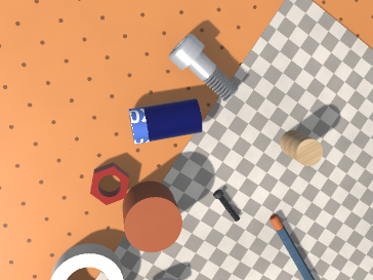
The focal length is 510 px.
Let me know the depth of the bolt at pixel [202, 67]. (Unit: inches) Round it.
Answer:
about 14 in
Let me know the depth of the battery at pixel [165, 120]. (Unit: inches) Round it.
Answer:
about 14 in
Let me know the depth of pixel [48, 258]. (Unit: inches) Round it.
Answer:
about 16 in
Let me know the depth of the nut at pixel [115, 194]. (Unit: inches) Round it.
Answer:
about 15 in
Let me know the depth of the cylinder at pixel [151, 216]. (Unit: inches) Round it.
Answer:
about 14 in
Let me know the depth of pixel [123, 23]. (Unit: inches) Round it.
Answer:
about 15 in
